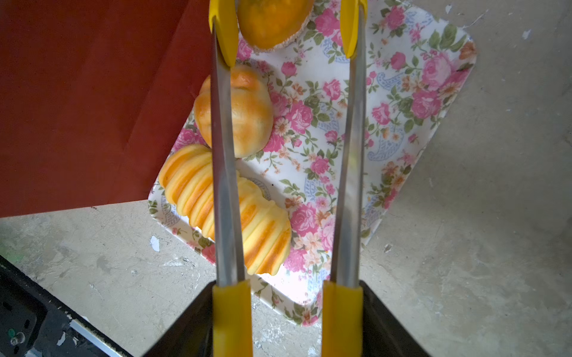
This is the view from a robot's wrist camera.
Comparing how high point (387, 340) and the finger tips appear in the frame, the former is lower.
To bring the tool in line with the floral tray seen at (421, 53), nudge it right.
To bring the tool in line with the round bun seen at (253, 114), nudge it left.
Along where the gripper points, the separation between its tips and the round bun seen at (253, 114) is 11.4 cm.
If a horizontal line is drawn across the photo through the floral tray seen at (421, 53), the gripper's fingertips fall below it.
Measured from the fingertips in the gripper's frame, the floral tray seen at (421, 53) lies 13.0 cm to the right, 10.1 cm up and 16.0 cm forward.
